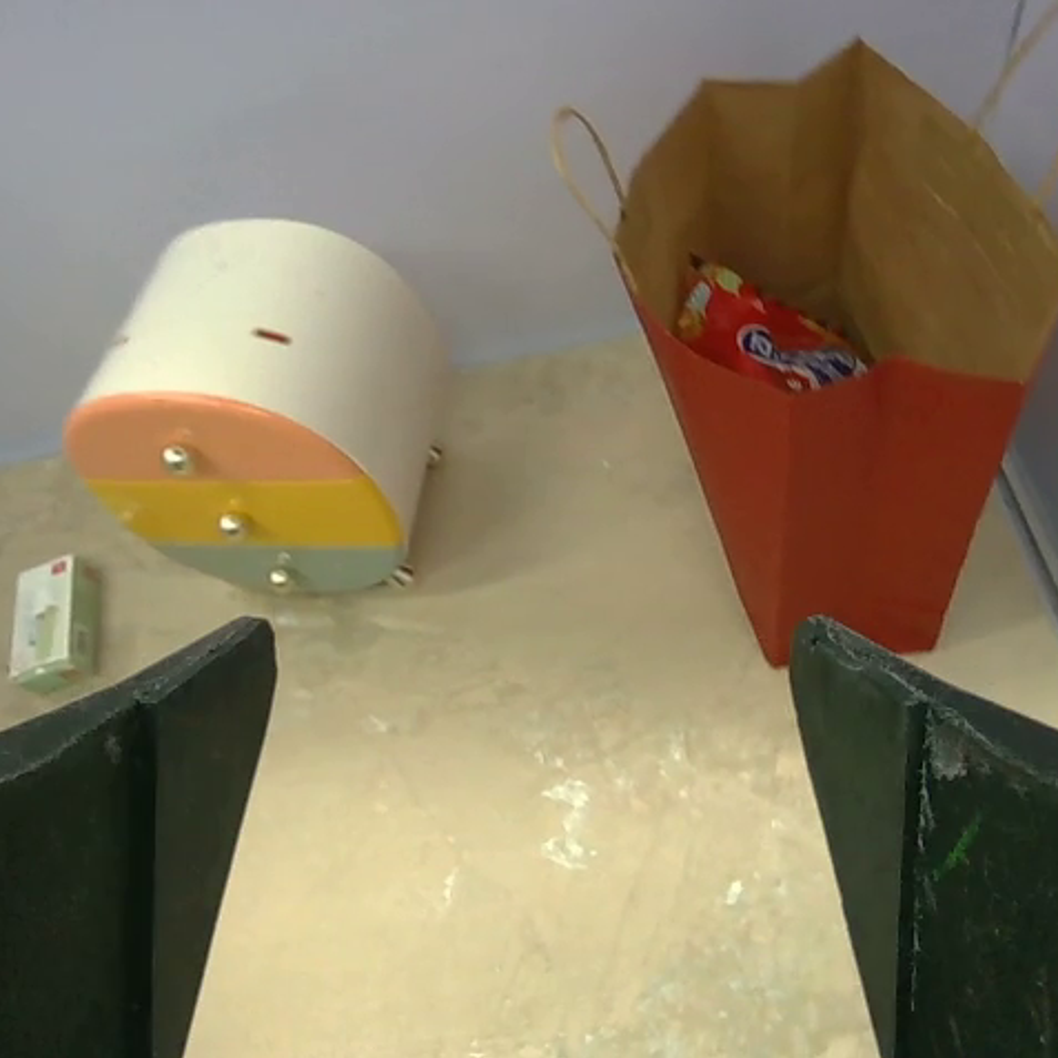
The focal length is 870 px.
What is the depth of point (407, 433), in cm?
61.4
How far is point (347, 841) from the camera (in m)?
0.616
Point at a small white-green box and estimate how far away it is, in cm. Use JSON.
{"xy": [58, 593], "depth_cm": 74.1}
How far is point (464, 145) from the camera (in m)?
0.659
